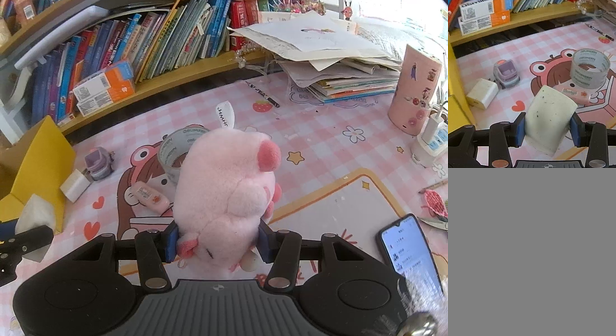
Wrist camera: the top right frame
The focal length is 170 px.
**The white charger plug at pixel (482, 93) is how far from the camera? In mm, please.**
Its depth is about 283 mm.

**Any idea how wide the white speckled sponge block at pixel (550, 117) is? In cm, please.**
It measures about 3.9 cm.

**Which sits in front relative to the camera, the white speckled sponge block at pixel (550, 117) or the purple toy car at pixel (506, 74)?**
The white speckled sponge block, I think.

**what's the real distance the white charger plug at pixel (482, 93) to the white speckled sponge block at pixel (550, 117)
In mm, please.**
Somewhere around 193 mm.

